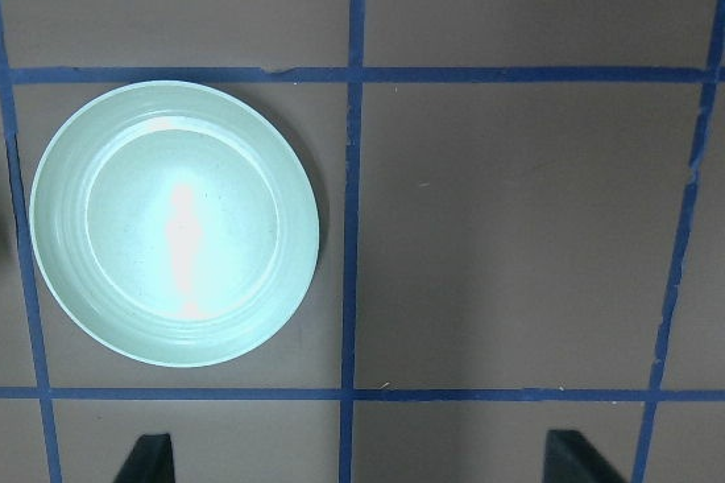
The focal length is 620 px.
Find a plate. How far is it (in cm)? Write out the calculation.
Location: (173, 209)
Opposite edges: (30, 223), (317, 223)
Span in the image = 317 - 30 = 287 px
Physical span ~ 19.6 cm
Distance = focal length * physical span / span in the image = 620 * 19.6 / 287 = 42.3 cm
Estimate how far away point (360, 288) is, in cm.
46.0
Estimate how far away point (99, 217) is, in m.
0.438
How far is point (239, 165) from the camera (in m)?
0.427
